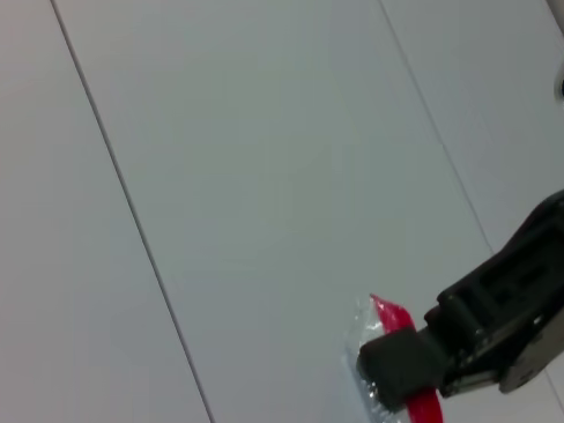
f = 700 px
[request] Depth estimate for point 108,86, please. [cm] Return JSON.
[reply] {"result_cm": 43.9}
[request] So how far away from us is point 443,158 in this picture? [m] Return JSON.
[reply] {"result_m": 0.649}
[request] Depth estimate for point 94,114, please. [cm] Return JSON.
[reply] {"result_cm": 42.9}
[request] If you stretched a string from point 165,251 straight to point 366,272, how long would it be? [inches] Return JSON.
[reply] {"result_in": 7.2}
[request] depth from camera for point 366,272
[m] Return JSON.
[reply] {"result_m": 0.553}
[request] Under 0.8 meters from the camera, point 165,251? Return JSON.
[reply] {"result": true}
